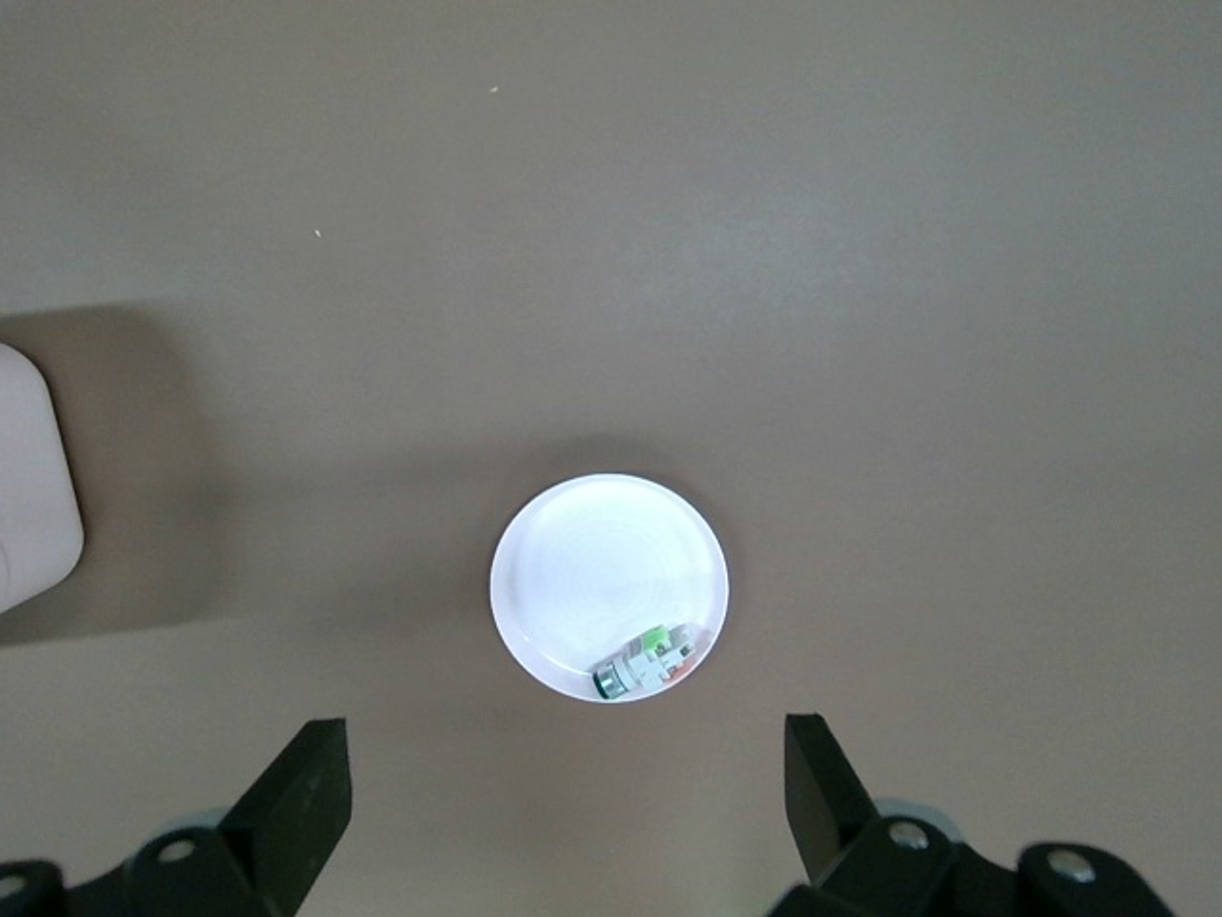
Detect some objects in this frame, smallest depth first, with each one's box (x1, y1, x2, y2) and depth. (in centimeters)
1. white plastic container: [0, 344, 84, 613], 52.8 cm
2. white plate: [491, 474, 729, 703], 58.4 cm

